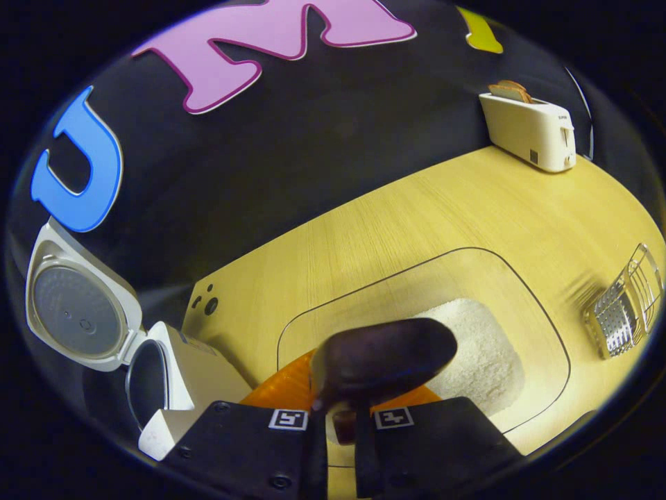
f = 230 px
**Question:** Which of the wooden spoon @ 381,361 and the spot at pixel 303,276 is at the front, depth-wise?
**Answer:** Going with the wooden spoon @ 381,361.

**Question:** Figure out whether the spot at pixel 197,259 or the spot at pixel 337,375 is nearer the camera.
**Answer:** It looks like the spot at pixel 337,375 is nearer.

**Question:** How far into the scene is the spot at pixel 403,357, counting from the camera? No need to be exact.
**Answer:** Somewhere near 0.06 m.

